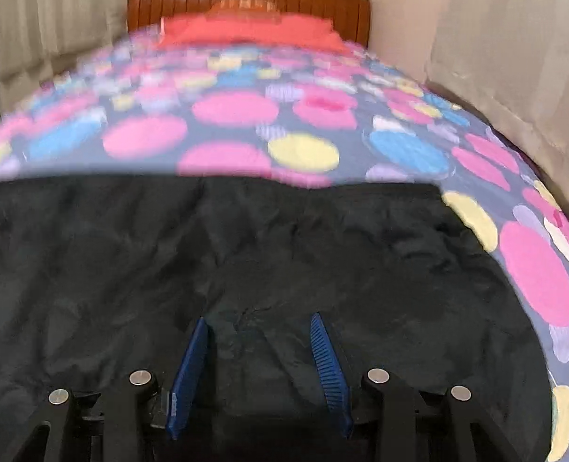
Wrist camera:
Please report the distance between the lens and pixel (172, 53).

It's about 91.1cm away.

Between pixel (275, 138) and pixel (470, 194), what's the distance?

Best guess: 29.7cm.

Is pixel (46, 156) located more distant from the camera compared to pixel (433, 122)? (yes/no)

No

Determine the distance from pixel (322, 91) to pixel (46, 156).

Around 55.5cm, point to point.

Given 52cm, is pixel (470, 194) nearer the camera than that? (yes/no)

Yes

